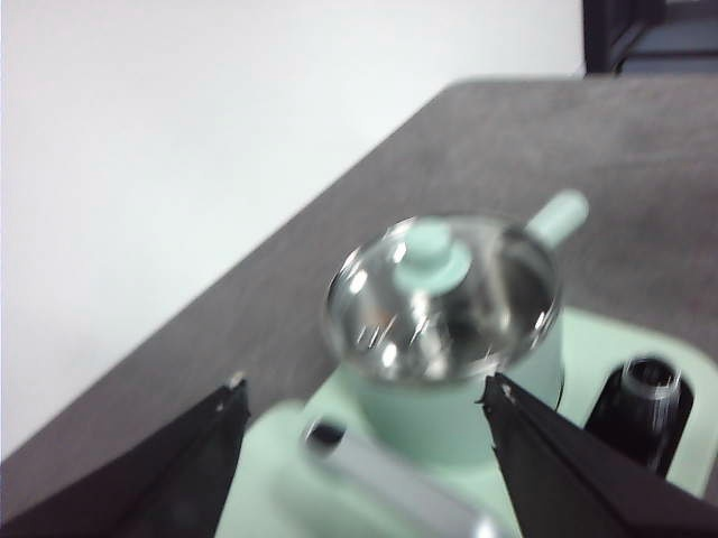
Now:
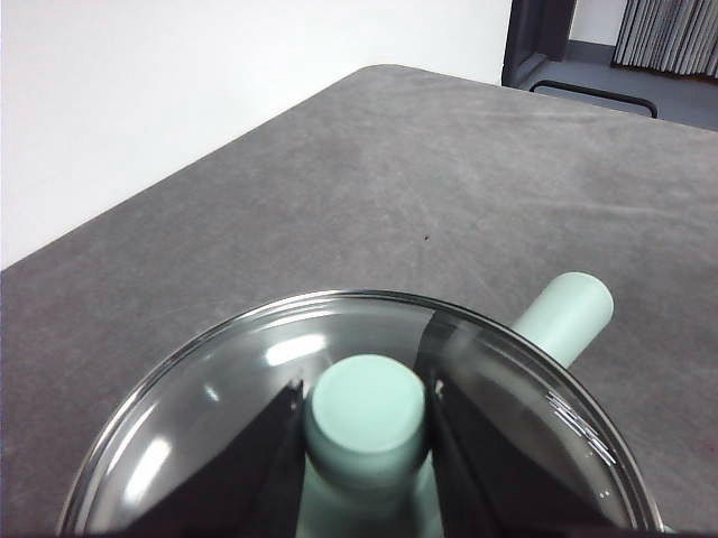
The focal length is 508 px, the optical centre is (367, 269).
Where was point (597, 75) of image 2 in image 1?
[699, 31]
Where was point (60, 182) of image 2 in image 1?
[256, 207]
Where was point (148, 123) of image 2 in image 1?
[301, 161]
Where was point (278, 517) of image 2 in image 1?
on the gripper
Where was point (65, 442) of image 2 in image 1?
[291, 343]
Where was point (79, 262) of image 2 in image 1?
[275, 254]
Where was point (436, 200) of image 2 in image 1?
[506, 176]
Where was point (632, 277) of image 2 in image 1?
[655, 203]
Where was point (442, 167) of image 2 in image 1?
[510, 151]
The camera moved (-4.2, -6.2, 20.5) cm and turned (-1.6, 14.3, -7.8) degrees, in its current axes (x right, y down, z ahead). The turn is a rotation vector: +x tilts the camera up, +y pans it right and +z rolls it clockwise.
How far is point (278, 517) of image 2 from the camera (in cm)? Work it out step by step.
In image 1: it moves with the camera, so can't triangulate
Estimated depth ≈ 8.5 cm
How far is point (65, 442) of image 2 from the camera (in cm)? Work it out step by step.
In image 1: (291, 343)
Lens distortion: small
With the camera's turn undone = (291, 343) rotated by (1.6, -14.3, 7.8) degrees = (145, 313)
Parallax in y = 313 − 442 = -129 px
Pixels from centre = 313 − 269 = 44 px
Depth = (focal length × move down − pixels from centre × move ahead) / parallax = (508 × (-6.2) − 44 × 20.5) / (-129) = (-3149.6 − 902) / (-129) = -4051.6 / (-129) = 31.4 cm
